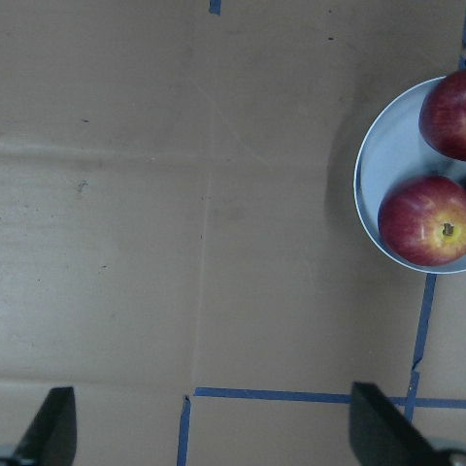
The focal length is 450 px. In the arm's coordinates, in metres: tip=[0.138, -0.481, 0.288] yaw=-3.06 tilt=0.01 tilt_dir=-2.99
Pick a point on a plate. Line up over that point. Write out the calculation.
Plate: at (395, 154)
Spot straight below the gripper: (187, 263)
Gap right in the image ≈ 0.198 m
Gap up in the image ≈ 0.100 m
Image right, in the arm's axes = (cos(yaw), sin(yaw)) = (cos(-3.06), sin(-3.06)) = (-0.997, -0.082)
Image up, in the arm's axes = (-sin(yaw), cos(yaw)) = (0.082, -0.997)
Move = gap right · image right + gap up · image up = 0.198 · (-0.997, -0.082) + 0.100 · (0.082, -0.997) = (-0.189, -0.116) m
Goal = tip + move = (0.138, -0.481) + (-0.189, -0.116) = (-0.051, -0.597) m
Distance to move = √((-0.189)² + (-0.116)²) = 0.222 m
Lined up already (within 0.02 m)? 0.222 ≥ 0.02, so no
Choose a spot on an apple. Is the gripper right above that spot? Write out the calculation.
Apple: at (430, 217)
Spot straight below the gripper: (187, 263)
Gap right in the image ≈ 0.199 m
Gap up in the image ≈ 0.044 m
Image right, in the arm's axes = (cos(yaw), sin(yaw)) = (cos(-3.06), sin(-3.06)) = (-0.997, -0.082)
Image up, in the arm's axes = (-sin(yaw), cos(yaw)) = (0.082, -0.997)
Move = gap right · image right + gap up · image up = 0.199 · (-0.997, -0.082) + 0.044 · (0.082, -0.997) = (-0.195, -0.060) m
Goal = tip + move = (0.138, -0.481) + (-0.195, -0.060) = (-0.057, -0.541) m
Distance to move = √((-0.195)² + (-0.060)²) = 0.204 m
Lined up (within 0.02 m)? 0.204 ≥ 0.02, so no
